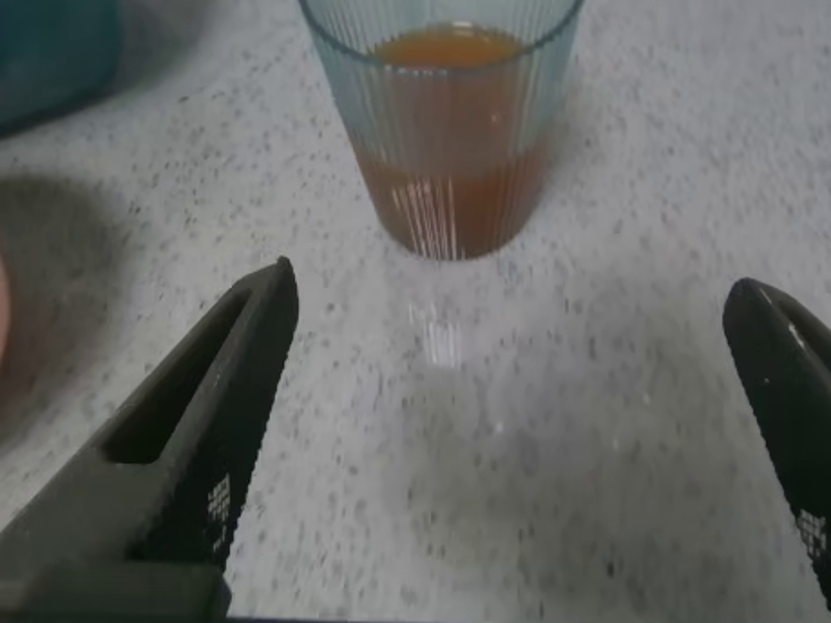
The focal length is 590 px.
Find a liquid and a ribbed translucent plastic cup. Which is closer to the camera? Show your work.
Liquid: at (453, 172), depth ≈ 19.2 cm
Ribbed translucent plastic cup: at (460, 28), depth ≈ 22.0 cm
Depths: 19.2 < 22.0
Closer: liquid
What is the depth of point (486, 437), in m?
0.218
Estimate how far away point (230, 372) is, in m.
0.090
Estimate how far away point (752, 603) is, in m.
0.191
